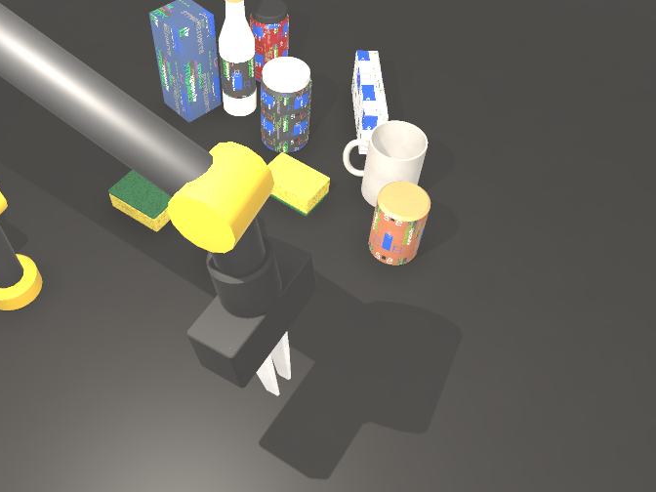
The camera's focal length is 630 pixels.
Query: How far is the jar at (x=268, y=31) from me, looking through this camera, in cm? Round it.
Result: approximately 110 cm
Query: I need the actual distance from the box at (x=368, y=95) to the mug at (x=391, y=145), not the on-screen one. Report lengths in cm. Round it.
Result: approximately 10 cm
Query: Camera distance of the box at (x=368, y=95), in cm? Round it.
Result: approximately 106 cm
